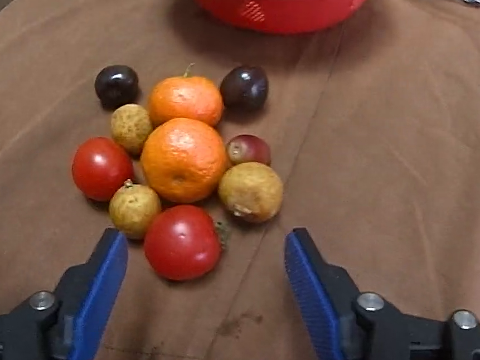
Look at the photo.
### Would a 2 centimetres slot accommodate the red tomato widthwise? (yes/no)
no

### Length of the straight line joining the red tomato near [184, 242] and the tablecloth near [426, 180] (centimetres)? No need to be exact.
13

